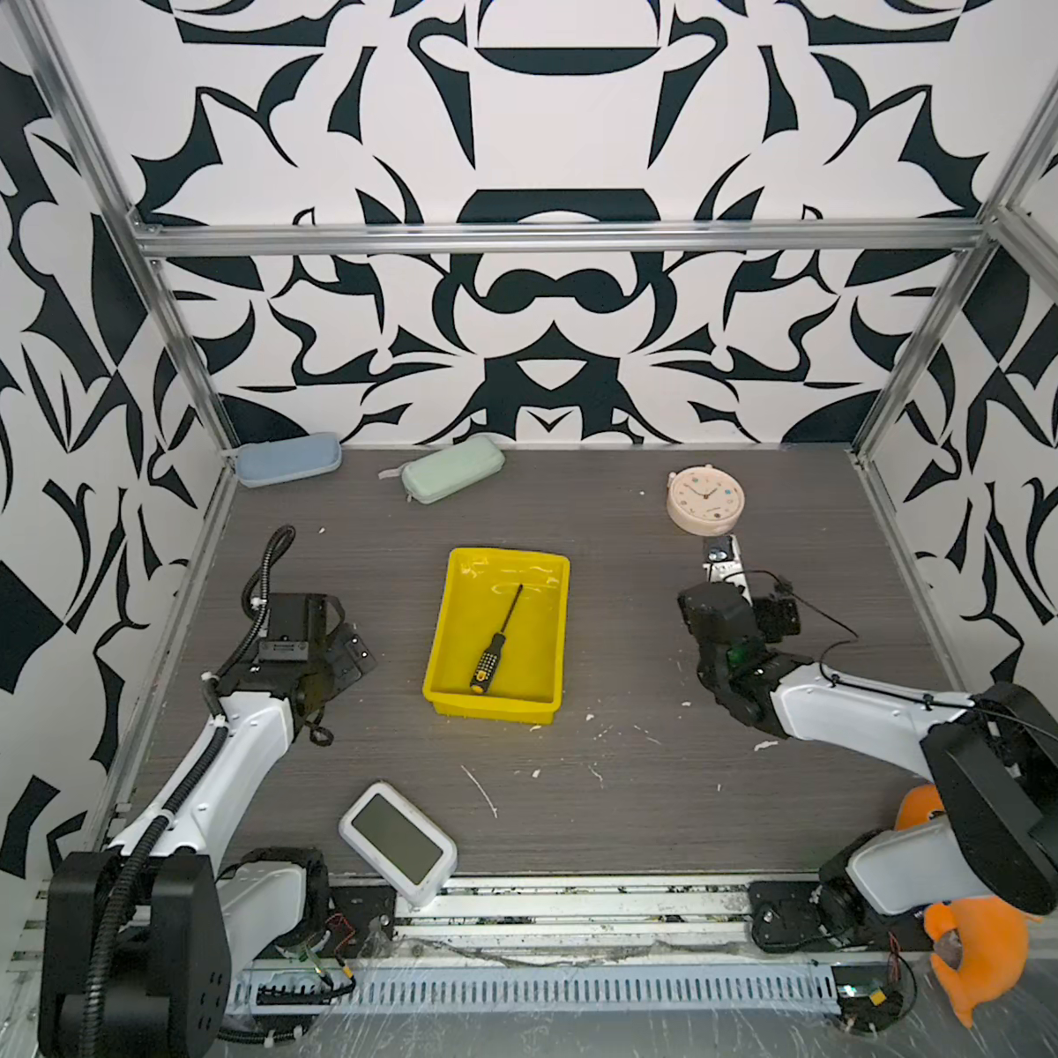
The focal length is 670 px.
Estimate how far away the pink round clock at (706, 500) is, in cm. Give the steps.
Actual size ≈ 13.9 cm
Edge pixels: (665, 500), (747, 500)
Size in pixels = 747 − 665 = 82 px
Depth = focal length × actual size ÷ size in pixels = 670 × 13.9 ÷ 82 = 113.6 cm
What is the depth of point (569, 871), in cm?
79.1
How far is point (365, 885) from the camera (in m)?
0.772
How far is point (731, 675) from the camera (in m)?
0.705
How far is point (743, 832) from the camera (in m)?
0.814
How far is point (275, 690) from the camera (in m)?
0.592
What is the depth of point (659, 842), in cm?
81.4
